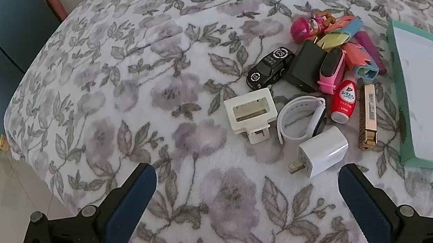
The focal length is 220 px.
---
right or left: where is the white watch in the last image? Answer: right
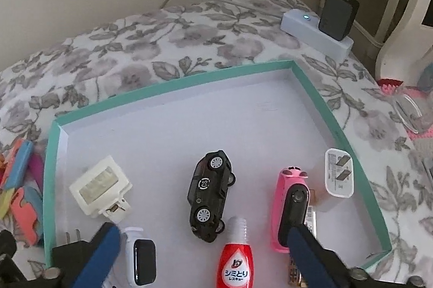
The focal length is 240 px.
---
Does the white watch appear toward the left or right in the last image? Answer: left
